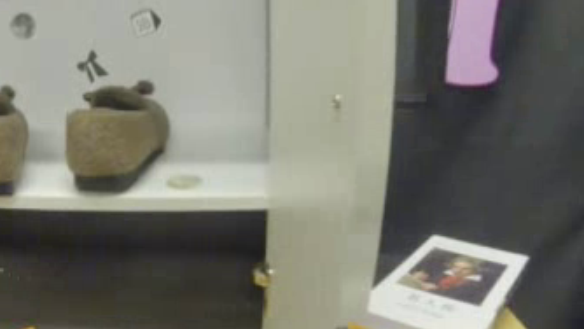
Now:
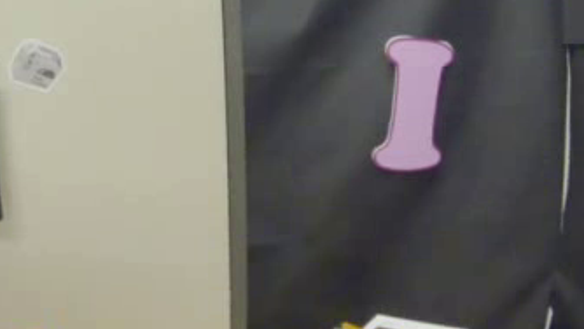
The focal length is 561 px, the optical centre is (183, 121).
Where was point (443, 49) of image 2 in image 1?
out of view
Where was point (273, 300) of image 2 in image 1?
hidden
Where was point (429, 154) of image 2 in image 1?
[486, 70]
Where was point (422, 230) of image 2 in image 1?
[478, 149]
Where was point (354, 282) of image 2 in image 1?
[409, 198]
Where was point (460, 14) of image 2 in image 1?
out of view
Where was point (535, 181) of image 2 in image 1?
out of view
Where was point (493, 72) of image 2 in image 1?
out of view
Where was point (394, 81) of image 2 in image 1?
out of view
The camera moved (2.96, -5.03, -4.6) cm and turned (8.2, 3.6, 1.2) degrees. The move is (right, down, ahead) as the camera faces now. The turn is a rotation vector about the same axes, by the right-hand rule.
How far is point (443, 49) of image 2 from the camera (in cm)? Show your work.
Match in image 1: out of view, so can't triangulate
Depth ~ 102.8 cm
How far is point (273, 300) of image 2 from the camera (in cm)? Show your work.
Match in image 1: hidden, so can't triangulate
Depth ~ 106.8 cm
